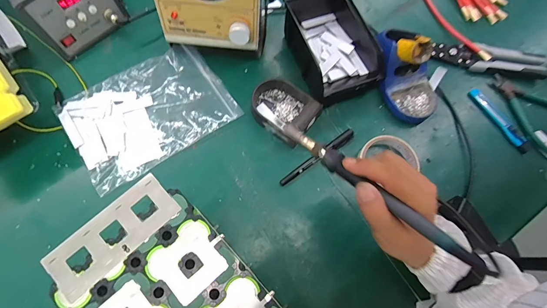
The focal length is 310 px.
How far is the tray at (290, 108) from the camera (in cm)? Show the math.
Endpoints: (254, 89), (309, 128)
Actual size ≈ 10.3 cm
Size in the image = √((309 - 254)² + (128 - 89)²) = 67 px
Depth = focal length × actual size / size in the image = 310 × 10.3 / 67 = 47.7 cm
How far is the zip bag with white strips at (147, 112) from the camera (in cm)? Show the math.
Endpoints: (76, 151), (217, 75)
Actual size ≈ 24.7 cm
Size in the image = √((217 - 76)² + (151 - 75)²) = 160 px
Depth = focal length × actual size / size in the image = 310 × 24.7 / 160 = 47.9 cm
